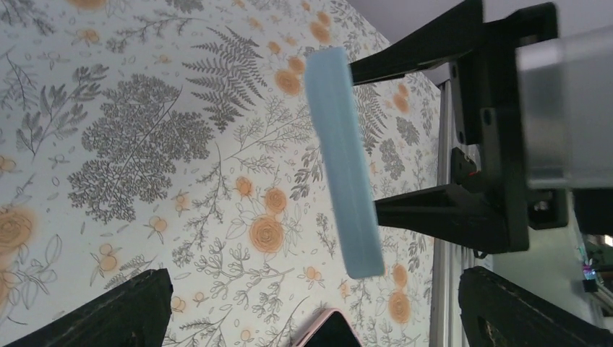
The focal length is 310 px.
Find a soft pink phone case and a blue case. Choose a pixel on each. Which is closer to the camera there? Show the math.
Soft pink phone case: pixel (326, 314), depth ≈ 32.2 cm
Blue case: pixel (328, 83), depth ≈ 9.2 cm
Comparison: 9.2 < 32.2
Closer to the camera: blue case
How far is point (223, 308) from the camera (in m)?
0.277
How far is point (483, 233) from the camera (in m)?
0.151
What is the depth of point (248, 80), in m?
0.391
